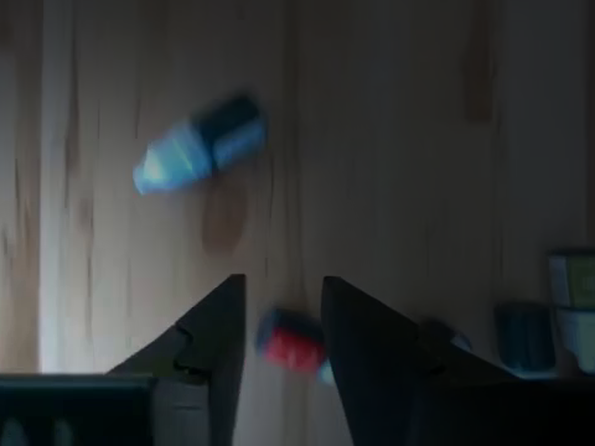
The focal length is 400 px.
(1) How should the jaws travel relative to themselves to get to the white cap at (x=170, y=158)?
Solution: left 38 mm / up 31 mm / forward 35 mm
